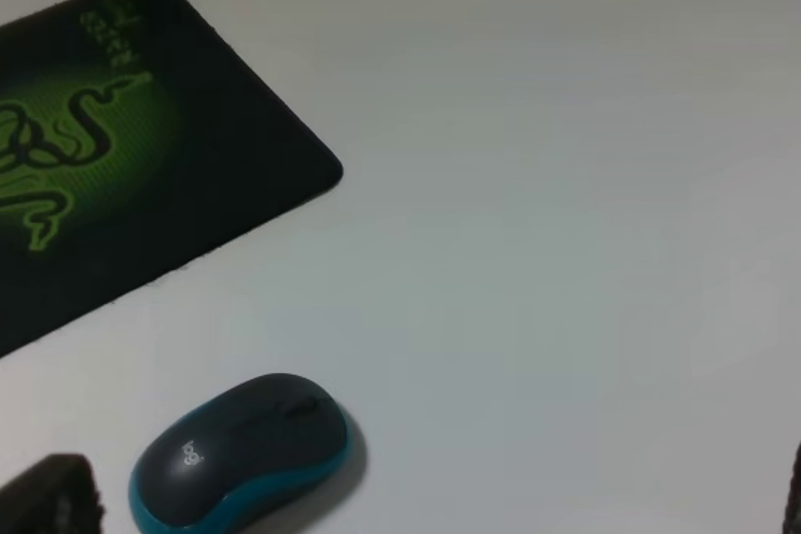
is the mouse left of the jaws
=> Yes
how far in front of the tool tip is the mouse, along the approach
=> 22.6 cm
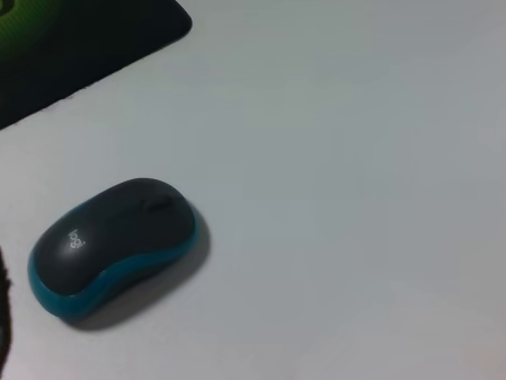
is the mouse left of the jaws
=> Yes
how far in front of the tool tip is the mouse, along the approach
=> 22.6 cm
